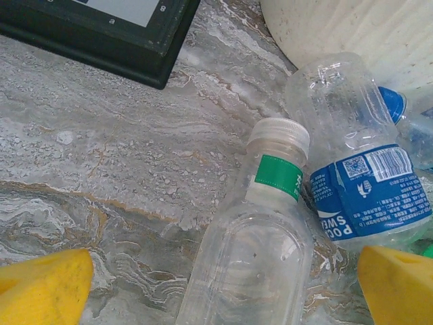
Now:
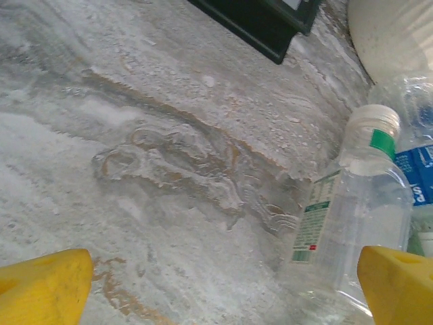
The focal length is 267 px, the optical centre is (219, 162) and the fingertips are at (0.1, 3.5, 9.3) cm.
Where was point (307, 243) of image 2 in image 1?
out of view
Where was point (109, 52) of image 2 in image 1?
out of view
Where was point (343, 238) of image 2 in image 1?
out of view
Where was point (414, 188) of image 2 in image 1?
[337, 218]
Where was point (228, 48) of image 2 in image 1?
[92, 89]
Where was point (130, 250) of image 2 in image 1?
out of view
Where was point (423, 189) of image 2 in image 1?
[347, 219]
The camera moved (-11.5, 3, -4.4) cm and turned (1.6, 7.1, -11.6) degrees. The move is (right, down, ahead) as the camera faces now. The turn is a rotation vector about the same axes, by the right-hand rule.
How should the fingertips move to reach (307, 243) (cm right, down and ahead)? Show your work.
In image 1: out of view, so can't triangulate
Depth by eye ≈ 17.0 cm
Right of the camera = (x - centre x) × depth / focal length = (307 - 219) × 17.0 / 267 = 5.6 cm
Down from the camera = (y - centre y) × depth / focal length = (243 - 162) × 17.0 / 267 = 5.2 cm
From the fingertips = (right, down, depth) - fingertips = (5.6, 5.2, 17.0) - (0.1, 3.5, 9.3) = (5.5, 1.7, 7.7) cm
Between the fingers? no
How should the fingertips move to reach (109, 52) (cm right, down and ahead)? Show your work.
In image 1: out of view, so can't triangulate
Depth by eye ≈ 18.8 cm
Right of the camera ≈ -7.8 cm
Down from the camera ≈ -7.9 cm
From the fingertips = (right, down, depth) - fingertips = (-7.8, -7.9, 18.8) - (0.1, 3.5, 9.3) = (-7.9, -11.4, 9.5) cm
Between the fingers? no
